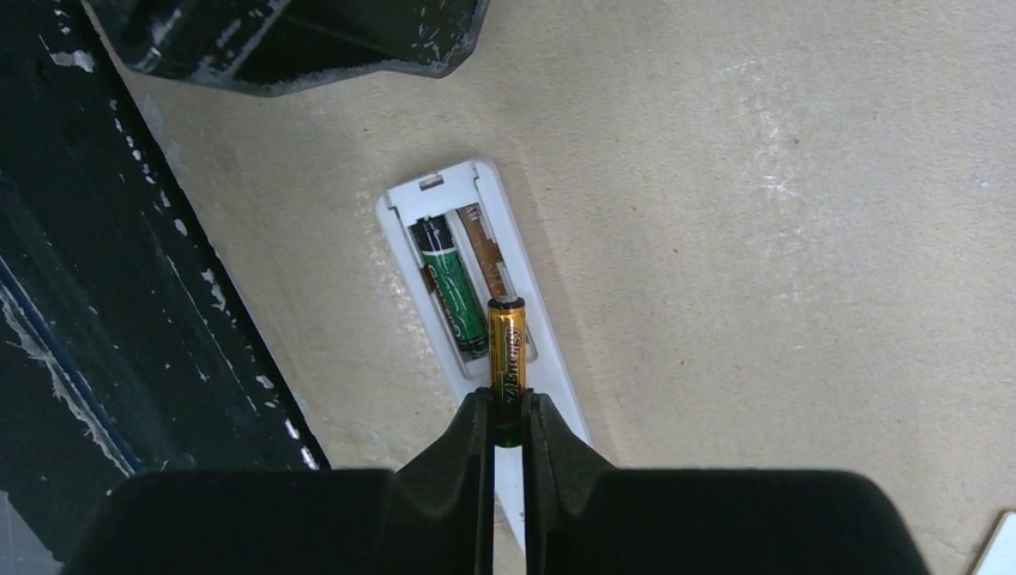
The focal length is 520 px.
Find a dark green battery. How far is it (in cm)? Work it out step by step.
Location: (431, 232)
Endpoints: (426, 218), (480, 355)
Size in the image = sqrt((480 - 426)**2 + (355 - 218)**2) = 147 px
Physical size ~ 4.4 cm
Depth = focal length * physical size / size in the image = 520 * 4.4 / 147 = 15.6 cm
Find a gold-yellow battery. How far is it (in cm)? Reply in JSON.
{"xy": [506, 308], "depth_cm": 13.6}
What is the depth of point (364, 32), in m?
0.095
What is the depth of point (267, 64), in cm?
7.4
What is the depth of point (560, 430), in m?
0.100
